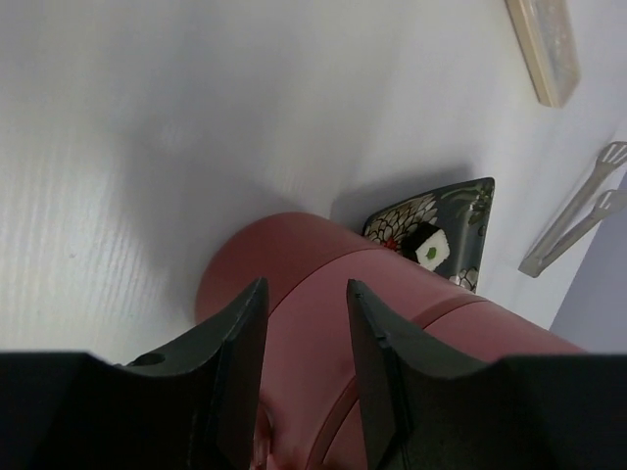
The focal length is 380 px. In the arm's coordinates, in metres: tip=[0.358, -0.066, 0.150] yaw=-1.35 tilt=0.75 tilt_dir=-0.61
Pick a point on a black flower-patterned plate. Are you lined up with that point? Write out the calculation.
Black flower-patterned plate: pixel (456, 208)
Spot straight below the gripper: (194, 200)
Offset right in the image ≈ 0.262 m
Offset up in the image ≈ -0.044 m
Image right, in the arm's axes = (cos(yaw), sin(yaw)) = (cos(-1.35), sin(-1.35)) = (0.219, -0.976)
Image up, in the arm's axes = (-sin(yaw), cos(yaw)) = (0.976, 0.219)
Move = offset right × image right + offset up × image up = 0.262 × (0.219, -0.976) + (-0.044) × (0.976, 0.219) = (0.014, -0.265) m
Goal = tip + move = (0.358, -0.066) + (0.014, -0.265) = (0.372, -0.331) m
Distance to move = √(0.014² + (-0.265)²) = 0.265 m
Lined up (within 0.02 m)? 0.265 ≥ 0.02, so no
